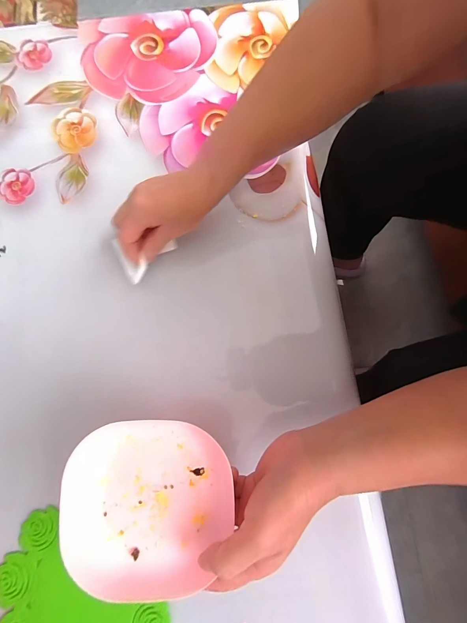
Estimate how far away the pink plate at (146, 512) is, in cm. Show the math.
Edge pixels: (146, 420), (146, 602)
Physical span ≈ 14.6 cm
Span in pixels = 602 - 420 = 182 px
Focal length ≈ 290 px
Depth = focal length * physical span / span in pixels = 290 * 14.6 / 182 = 23.3 cm
